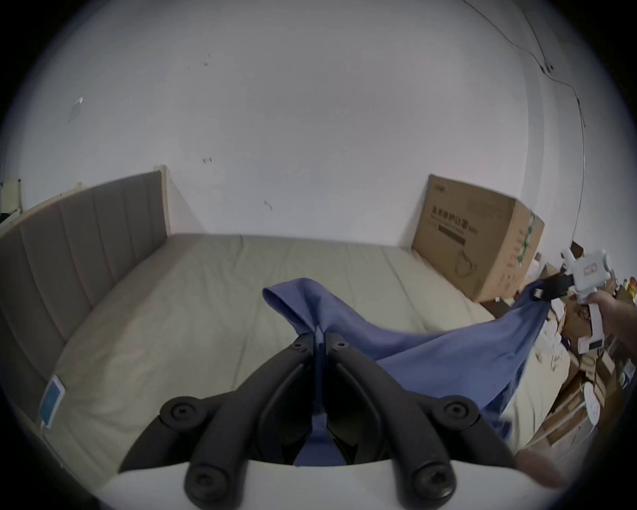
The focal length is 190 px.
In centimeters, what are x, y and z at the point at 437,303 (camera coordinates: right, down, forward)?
(46.1, 18.8, 63.6)

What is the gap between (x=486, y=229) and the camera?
2.067 ft

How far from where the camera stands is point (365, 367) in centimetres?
7.2

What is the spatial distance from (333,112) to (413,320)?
3.179ft

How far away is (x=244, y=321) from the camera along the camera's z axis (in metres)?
0.46

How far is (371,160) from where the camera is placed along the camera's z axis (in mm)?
918

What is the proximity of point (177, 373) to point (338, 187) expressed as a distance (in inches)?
39.11

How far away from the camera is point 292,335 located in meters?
0.44

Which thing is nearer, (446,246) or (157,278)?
(157,278)

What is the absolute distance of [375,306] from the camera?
0.59 m

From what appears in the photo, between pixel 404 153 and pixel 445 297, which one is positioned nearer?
pixel 445 297

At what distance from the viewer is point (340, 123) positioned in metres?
0.81

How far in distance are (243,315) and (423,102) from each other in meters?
1.37

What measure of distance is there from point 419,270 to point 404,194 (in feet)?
1.52

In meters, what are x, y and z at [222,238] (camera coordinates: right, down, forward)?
(-0.495, -0.086, 0.902)

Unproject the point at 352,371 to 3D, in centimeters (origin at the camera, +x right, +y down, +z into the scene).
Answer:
(1.4, 5.0, 7.1)

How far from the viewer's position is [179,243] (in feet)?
2.57

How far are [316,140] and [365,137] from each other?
26.0 centimetres

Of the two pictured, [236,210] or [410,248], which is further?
[410,248]

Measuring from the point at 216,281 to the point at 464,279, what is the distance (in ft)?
3.46

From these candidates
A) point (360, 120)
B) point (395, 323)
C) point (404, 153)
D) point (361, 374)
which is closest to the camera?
point (361, 374)

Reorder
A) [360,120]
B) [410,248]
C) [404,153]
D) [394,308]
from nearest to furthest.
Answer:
[394,308]
[360,120]
[404,153]
[410,248]

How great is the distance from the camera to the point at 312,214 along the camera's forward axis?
3.288 ft
